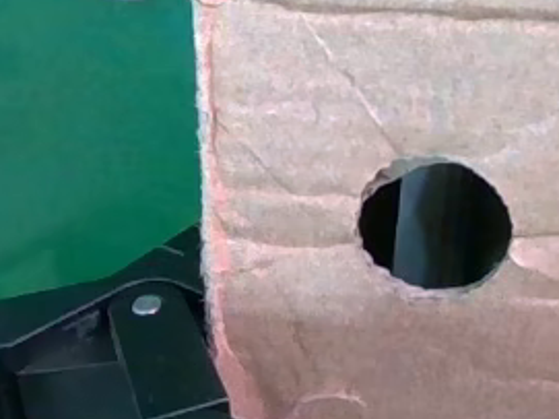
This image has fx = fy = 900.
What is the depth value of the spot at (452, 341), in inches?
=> 4.5
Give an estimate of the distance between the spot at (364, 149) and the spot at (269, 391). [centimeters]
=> 3.7
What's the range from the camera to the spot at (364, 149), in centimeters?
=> 11.0
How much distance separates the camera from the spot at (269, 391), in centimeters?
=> 12.5
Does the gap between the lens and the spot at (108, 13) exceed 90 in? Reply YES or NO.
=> NO
